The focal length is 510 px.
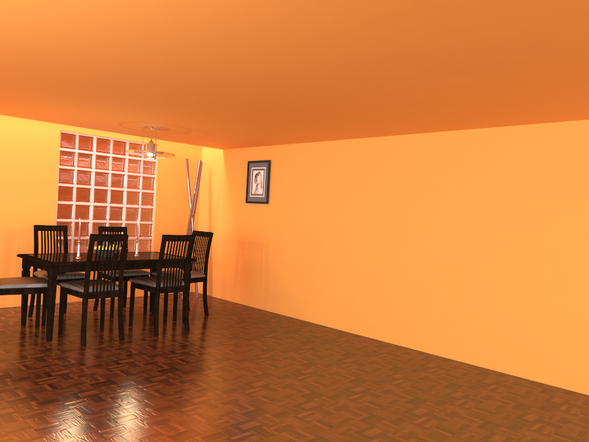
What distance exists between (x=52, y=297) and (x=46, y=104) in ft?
4.58

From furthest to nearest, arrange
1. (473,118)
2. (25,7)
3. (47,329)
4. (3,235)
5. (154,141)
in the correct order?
(154,141) > (3,235) > (47,329) > (473,118) > (25,7)

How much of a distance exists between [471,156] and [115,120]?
286 cm

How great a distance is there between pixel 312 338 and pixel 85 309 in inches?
69.7

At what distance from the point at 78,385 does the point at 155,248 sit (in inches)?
121

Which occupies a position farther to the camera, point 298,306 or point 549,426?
point 298,306

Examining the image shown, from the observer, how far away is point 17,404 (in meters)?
2.54

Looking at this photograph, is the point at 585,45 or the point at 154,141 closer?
the point at 585,45

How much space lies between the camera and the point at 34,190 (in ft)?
16.0

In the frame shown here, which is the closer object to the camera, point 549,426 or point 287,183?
point 549,426

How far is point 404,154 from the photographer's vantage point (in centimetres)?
416

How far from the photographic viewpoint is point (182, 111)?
367cm

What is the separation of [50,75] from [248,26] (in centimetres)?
150

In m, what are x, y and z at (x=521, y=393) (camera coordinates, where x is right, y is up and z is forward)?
(1.39, -1.06, 3.13)

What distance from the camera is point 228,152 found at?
5826mm

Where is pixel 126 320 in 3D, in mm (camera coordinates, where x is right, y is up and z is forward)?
(-1475, -878, 4488)

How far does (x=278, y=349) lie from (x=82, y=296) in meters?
1.47

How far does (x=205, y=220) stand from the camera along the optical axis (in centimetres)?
612

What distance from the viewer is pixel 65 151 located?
5.08 meters

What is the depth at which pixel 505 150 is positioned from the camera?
357cm

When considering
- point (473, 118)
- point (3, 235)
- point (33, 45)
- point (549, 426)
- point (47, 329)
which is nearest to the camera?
point (33, 45)

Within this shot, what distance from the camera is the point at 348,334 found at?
4.43 meters

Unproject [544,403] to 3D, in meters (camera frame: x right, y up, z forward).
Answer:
(1.45, -1.06, 2.97)
